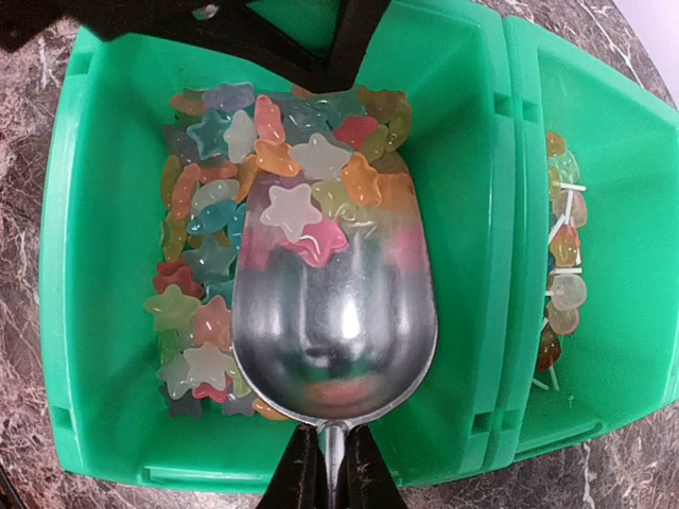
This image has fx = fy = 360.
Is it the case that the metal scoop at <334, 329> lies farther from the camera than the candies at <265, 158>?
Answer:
No.
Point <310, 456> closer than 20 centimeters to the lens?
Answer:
Yes.
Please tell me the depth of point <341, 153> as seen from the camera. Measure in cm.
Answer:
12.5 centimeters.
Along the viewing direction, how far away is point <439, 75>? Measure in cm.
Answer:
10.8 centimeters.
